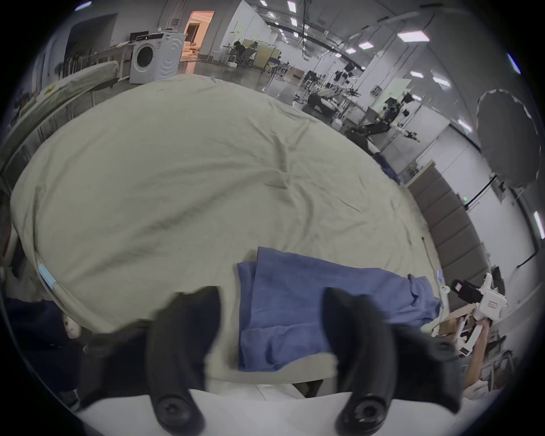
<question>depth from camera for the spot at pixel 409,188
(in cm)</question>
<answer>110.0 cm.</answer>
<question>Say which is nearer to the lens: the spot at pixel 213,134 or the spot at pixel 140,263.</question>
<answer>The spot at pixel 140,263.</answer>
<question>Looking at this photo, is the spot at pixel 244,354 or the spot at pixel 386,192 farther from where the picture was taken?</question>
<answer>The spot at pixel 386,192.</answer>
